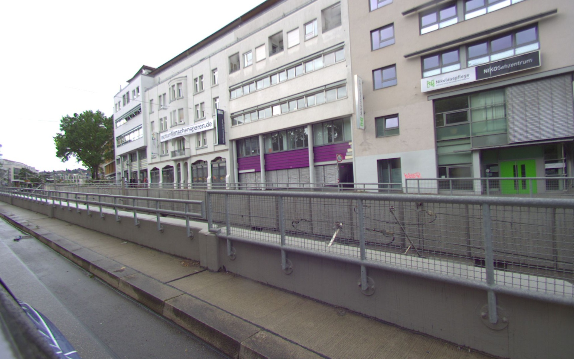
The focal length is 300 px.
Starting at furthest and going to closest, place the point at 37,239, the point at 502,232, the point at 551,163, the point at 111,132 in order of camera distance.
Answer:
the point at 111,132, the point at 551,163, the point at 502,232, the point at 37,239

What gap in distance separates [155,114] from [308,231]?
40.4 metres

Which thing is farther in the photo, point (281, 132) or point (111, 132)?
point (111, 132)

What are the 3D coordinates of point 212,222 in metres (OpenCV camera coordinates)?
(-4.27, 2.58, 18.07)

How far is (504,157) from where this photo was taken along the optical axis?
64.1 ft

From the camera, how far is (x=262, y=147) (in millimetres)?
31694

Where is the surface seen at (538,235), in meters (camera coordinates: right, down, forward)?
(6.92, 1.50, 8.06)

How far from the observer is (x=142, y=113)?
4796 cm

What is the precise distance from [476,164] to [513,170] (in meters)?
2.31

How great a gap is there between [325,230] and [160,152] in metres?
39.1

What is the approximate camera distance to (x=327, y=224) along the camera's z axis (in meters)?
12.5

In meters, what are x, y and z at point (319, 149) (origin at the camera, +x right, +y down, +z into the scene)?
(3.40, -2.56, 27.41)

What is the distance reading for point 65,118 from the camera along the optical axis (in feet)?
245

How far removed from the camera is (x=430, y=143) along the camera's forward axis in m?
20.7

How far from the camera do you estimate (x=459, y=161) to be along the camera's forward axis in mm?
20093

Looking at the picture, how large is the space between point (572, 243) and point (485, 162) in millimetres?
14371

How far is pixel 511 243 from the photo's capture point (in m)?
8.46

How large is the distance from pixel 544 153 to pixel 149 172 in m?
47.5

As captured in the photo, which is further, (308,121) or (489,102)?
(308,121)

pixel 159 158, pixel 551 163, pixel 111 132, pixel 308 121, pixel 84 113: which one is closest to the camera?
pixel 551 163

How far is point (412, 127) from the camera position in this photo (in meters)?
21.5

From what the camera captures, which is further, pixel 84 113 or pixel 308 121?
pixel 84 113

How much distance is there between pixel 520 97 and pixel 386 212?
1384 centimetres
